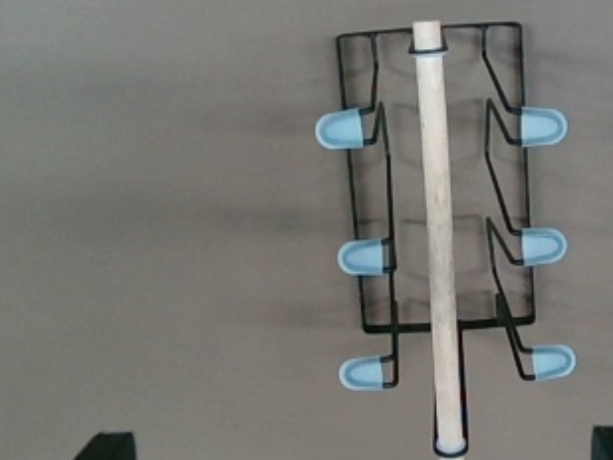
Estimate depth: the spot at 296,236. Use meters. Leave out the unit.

0.590

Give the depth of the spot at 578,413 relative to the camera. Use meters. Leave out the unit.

0.598

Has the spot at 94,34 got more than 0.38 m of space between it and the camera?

Yep.

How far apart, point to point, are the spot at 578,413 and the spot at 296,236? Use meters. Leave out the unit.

0.262

